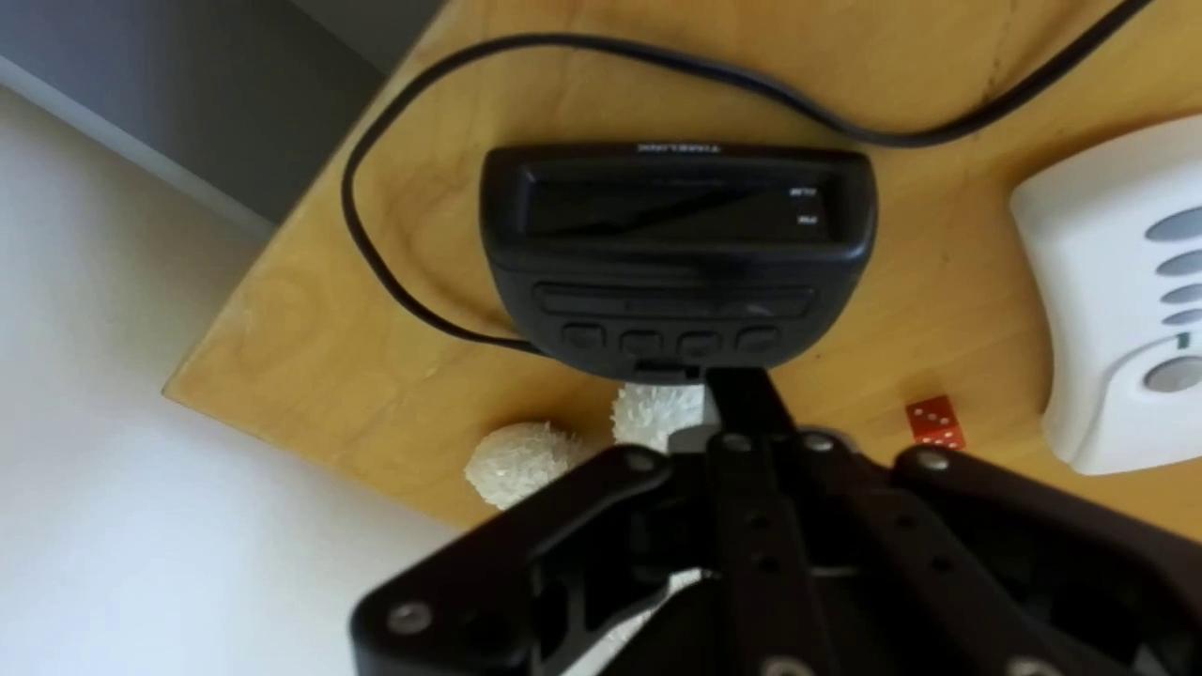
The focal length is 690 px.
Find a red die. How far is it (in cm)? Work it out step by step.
Position in the image: (935, 422)
Edges: (912, 433), (957, 420)
Apparent size = sqrt((957 - 912)^2 + (433 - 420)^2) = 47 px
Real size: about 1.6 cm
Distance = focal length * real size / apparent size = 690 * 1.6 / 47 = 23.5 cm
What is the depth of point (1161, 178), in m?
0.159
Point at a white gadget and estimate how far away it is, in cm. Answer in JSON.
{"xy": [1127, 300], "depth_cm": 17.6}
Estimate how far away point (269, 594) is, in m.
0.339
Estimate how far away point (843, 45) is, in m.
0.166
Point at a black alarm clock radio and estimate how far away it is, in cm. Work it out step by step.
Position in the image: (675, 268)
Edges: (488, 261), (866, 265)
Apparent size = sqrt((866 - 488)^2 + (265 - 261)^2) = 378 px
Real size: about 9.0 cm
Distance = focal length * real size / apparent size = 690 * 9.0 / 378 = 16.4 cm
